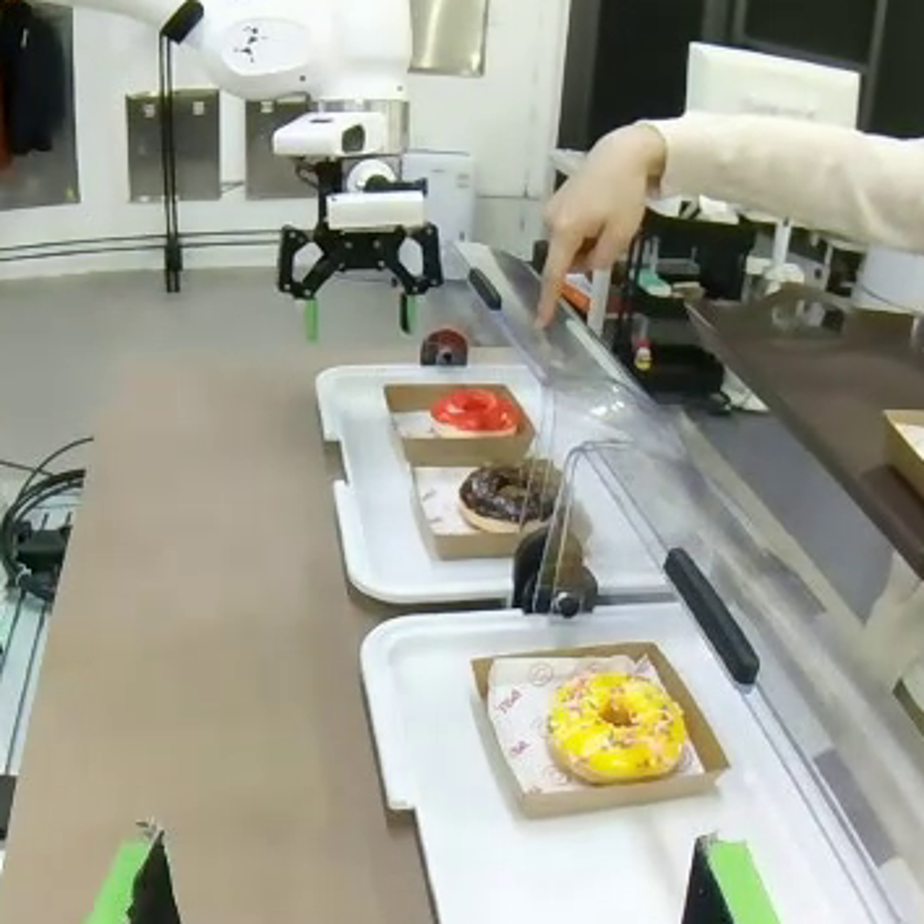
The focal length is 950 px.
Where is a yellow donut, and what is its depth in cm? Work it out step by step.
Location: (614, 721)
Edges: (549, 729), (685, 729)
Size in the image = 685 − 549 = 136 px
Real size ≈ 9.1 cm
Depth = focal length × real size ÷ size in the image = 950 × 9.1 ÷ 136 = 63.6 cm
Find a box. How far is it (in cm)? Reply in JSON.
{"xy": [539, 805], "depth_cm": 57.6}
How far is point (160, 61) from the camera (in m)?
3.42
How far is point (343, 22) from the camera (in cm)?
67.5
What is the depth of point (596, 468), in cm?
57.9
